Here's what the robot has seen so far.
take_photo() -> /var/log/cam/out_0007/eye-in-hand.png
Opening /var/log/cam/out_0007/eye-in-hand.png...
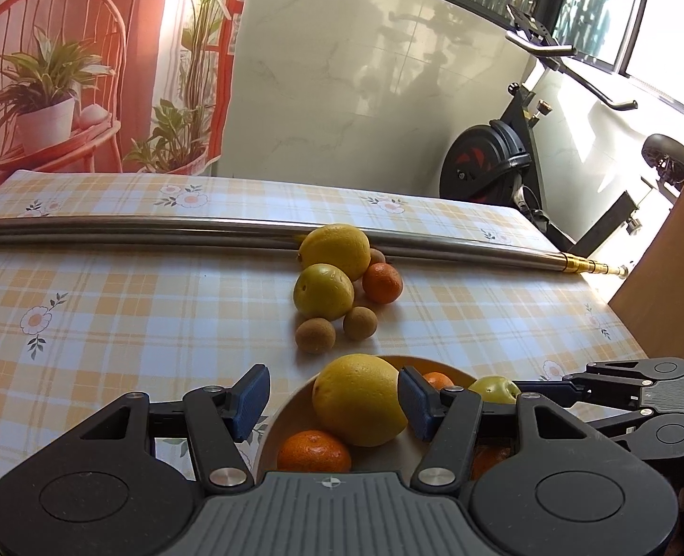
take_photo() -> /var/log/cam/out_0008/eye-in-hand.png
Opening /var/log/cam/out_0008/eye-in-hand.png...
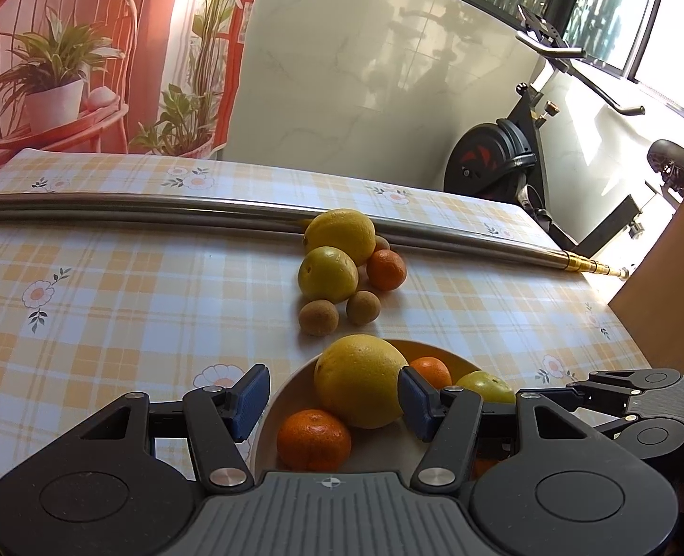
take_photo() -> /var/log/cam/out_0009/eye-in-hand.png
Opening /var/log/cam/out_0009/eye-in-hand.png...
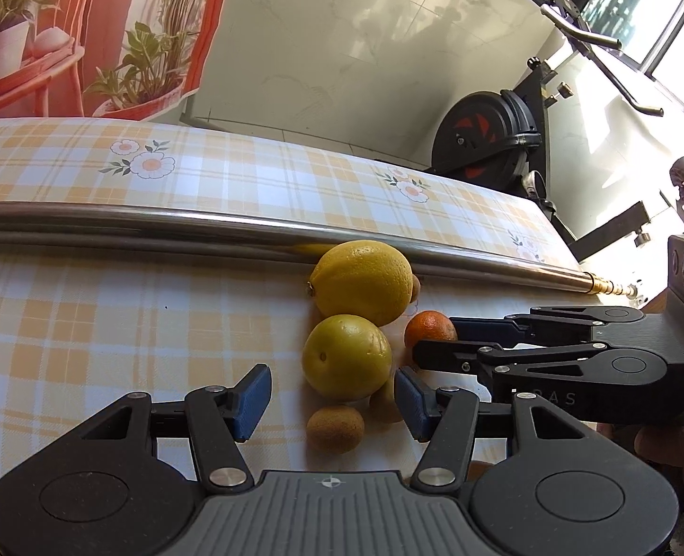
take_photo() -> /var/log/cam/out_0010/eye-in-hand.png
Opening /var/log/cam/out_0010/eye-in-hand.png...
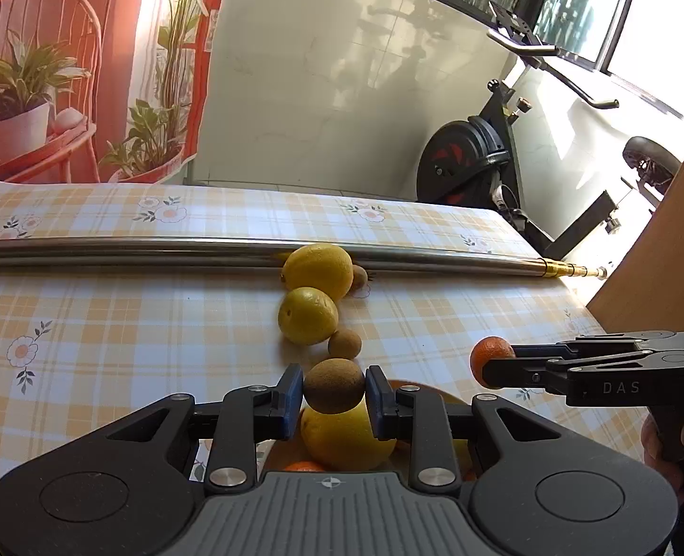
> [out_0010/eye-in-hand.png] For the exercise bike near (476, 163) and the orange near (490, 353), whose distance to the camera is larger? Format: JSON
{"answer": "exercise bike"}
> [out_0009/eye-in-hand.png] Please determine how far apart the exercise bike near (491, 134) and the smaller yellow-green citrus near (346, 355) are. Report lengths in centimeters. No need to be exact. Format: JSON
{"answer_cm": 117}
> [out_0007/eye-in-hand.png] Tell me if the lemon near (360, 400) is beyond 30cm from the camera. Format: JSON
{"answer": false}
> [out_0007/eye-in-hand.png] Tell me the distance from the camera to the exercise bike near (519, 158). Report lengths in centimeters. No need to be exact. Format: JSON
{"answer_cm": 105}
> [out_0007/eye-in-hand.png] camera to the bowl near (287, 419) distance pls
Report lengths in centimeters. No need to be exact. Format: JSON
{"answer_cm": 19}
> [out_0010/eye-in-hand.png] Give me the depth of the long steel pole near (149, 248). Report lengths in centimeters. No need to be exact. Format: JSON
{"answer_cm": 29}
